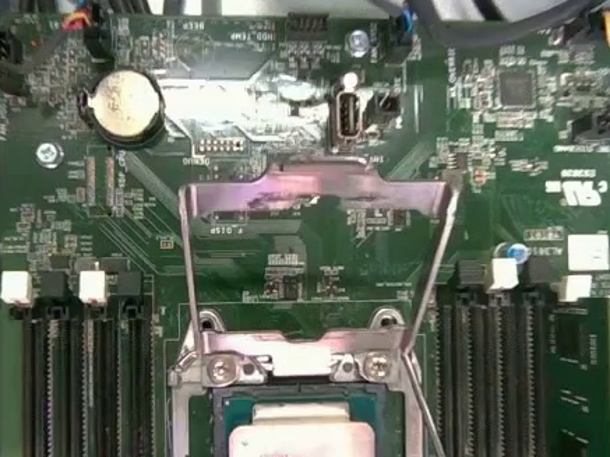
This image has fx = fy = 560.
Say the depth of the point at (550, 452).
Answer:
~16.7 centimetres
Which is farther out, the point at (271, 306) or the point at (4, 276)?
Answer:
the point at (271, 306)
What's nearer the camera in this picture, the point at (482, 48) or the point at (356, 407)?
Answer:
the point at (356, 407)
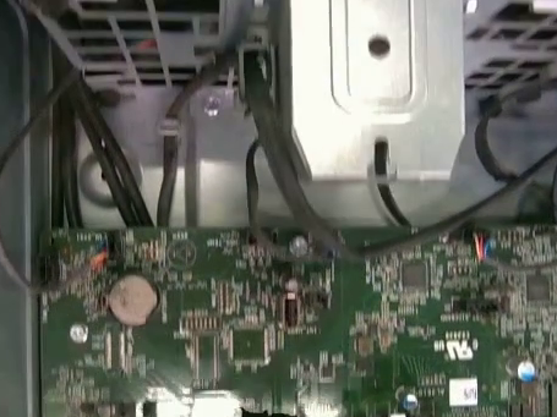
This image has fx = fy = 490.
Say the depth of the point at (88, 349).
Answer:
~19.9 centimetres
Which is farther out, the point at (82, 325) or the point at (410, 28)?
Answer:
the point at (82, 325)
What's nearer the camera in this picture, the point at (478, 240) or the point at (415, 100)?
Answer:
the point at (415, 100)
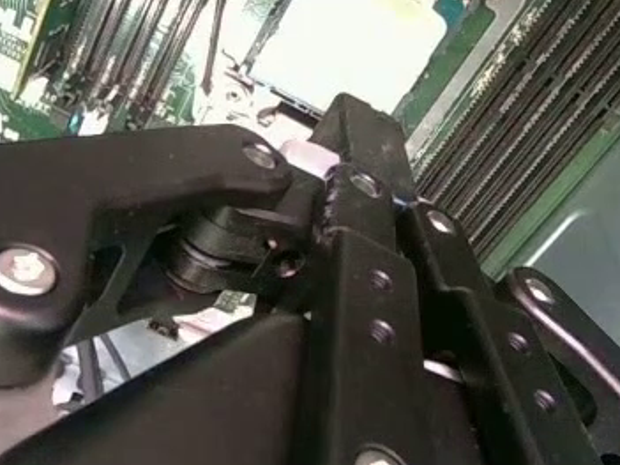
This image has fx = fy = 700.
Say the depth of the point at (486, 419).
Answer:
~8.9 centimetres
Which is farther out, the point at (327, 220) or the point at (551, 442)?
Answer:
the point at (327, 220)
What's nearer the camera in this picture, the point at (504, 243) or the point at (325, 119)?
Answer:
the point at (325, 119)
